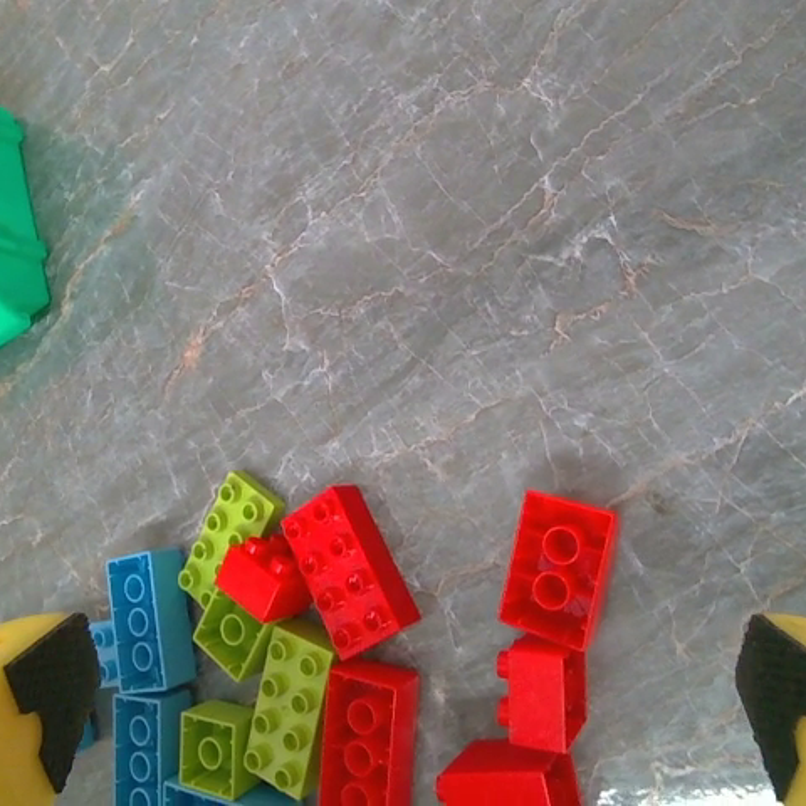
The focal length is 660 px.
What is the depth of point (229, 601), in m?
0.295
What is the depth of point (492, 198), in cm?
27.2
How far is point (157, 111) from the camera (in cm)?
37.3
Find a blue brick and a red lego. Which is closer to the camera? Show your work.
Blue brick: pixel (150, 617), depth ≈ 31.2 cm
Red lego: pixel (356, 583), depth ≈ 26.3 cm
Compare the depths: 26.3 < 31.2
Answer: red lego
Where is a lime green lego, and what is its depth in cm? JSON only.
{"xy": [284, 734], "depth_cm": 26.8}
